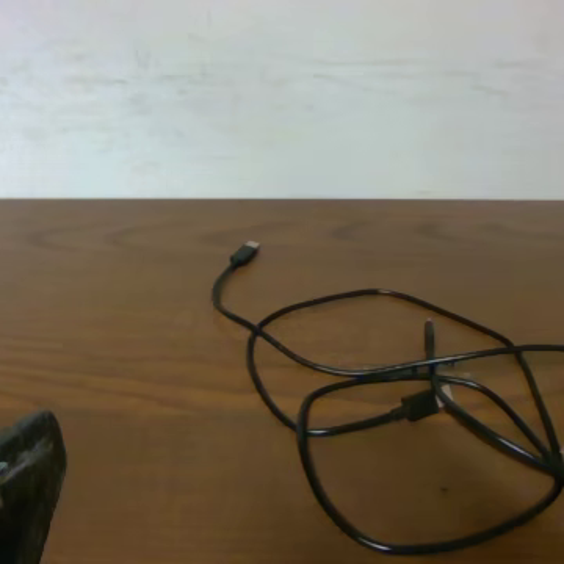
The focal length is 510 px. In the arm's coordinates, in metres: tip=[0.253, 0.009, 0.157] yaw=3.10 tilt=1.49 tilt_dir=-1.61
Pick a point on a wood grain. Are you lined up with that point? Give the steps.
Wood grain: pixel (5, 307)
Going straight down, the gripper lands: below the image
Error right in the image ≈ -0.268 m
Error up in the image ≈ 0.296 m
Image right, in the arm's axes = (cos(yaw), sin(yaw)) = (cos(3.10), sin(3.10)) = (-0.999, 0.042)
Image up, in the arm's axes = (-sin(yaw), cos(yaw)) = (-0.042, -0.999)
Move = error right × image right + error up × image up = -0.268 × (-0.999, 0.042) + 0.296 × (-0.042, -0.999) = (0.255, -0.307) m
New position = tip + move = (0.253, 0.009) + (0.255, -0.307) = (0.508, -0.298) m
Distance to move = √(0.255² + (-0.307)²) = 0.399 m
Lined up (within 0.02 m)? 0.399 ≥ 0.02, so no
